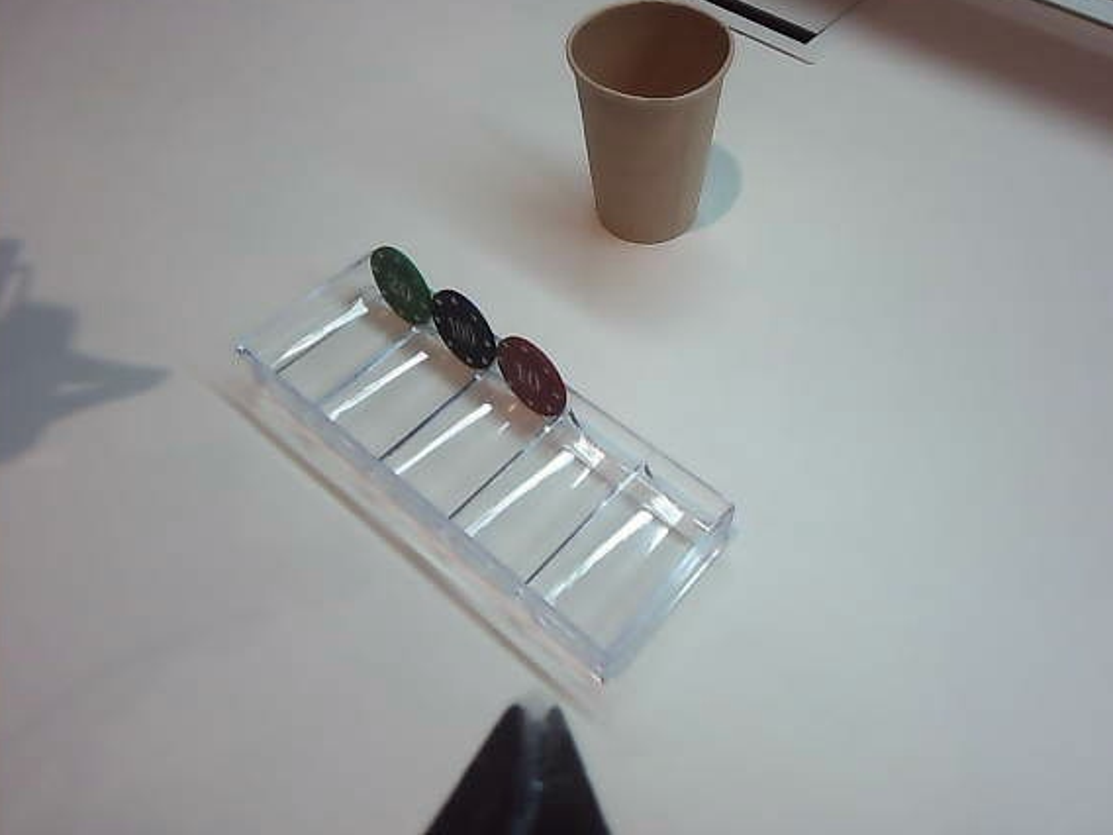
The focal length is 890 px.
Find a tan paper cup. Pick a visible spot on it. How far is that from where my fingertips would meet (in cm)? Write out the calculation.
Where the fingertips would meet: at (533, 708), depth ≈ 9.6 cm
Tan paper cup: at (649, 118), depth ≈ 37.4 cm
Forward = object depth − fingertip depth = 37.4 − 9.6 = 27.8 cm
Right of the fingertips ≈ 2.3 cm
Down from the fingertips ≈ -13.9 cm
Total distance = √(forward² + right² + down²) = √(27.8² + 2.3² + (-13.9)²) = 31.2 cm
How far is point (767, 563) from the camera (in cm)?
34.0
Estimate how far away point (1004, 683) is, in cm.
31.2
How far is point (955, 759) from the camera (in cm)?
29.7
